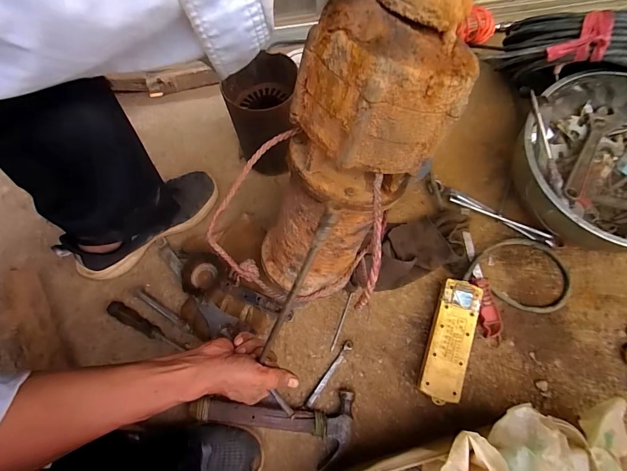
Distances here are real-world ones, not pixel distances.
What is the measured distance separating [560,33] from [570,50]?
0.139ft

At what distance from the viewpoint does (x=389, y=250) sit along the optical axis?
0.607 meters

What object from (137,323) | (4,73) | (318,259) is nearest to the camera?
(4,73)

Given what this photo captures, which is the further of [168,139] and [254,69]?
[168,139]

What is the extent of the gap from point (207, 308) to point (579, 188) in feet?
2.161

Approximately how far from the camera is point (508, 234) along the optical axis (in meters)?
0.632

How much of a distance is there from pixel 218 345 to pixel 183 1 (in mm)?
371

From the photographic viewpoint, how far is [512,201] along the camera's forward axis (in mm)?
646

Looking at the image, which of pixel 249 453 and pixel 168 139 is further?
pixel 168 139

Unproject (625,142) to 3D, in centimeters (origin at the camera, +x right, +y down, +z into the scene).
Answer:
(58.0, -17.3, 62.5)

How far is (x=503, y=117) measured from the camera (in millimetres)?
732

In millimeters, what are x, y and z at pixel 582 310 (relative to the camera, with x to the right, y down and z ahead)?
(468, 130, 585)

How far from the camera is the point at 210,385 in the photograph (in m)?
0.402

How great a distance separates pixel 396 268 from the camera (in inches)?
23.14

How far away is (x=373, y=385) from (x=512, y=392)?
0.223m

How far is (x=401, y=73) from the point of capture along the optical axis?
0.258m

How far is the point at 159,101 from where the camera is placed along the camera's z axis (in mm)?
809

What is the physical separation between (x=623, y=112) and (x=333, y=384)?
2.407 feet

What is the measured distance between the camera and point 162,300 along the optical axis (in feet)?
2.002

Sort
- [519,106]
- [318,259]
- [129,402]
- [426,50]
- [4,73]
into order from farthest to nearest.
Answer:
[519,106]
[318,259]
[129,402]
[426,50]
[4,73]

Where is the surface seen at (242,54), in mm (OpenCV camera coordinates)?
(-56, -144, 267)

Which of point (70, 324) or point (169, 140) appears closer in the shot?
point (70, 324)

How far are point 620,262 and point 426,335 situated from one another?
0.383m
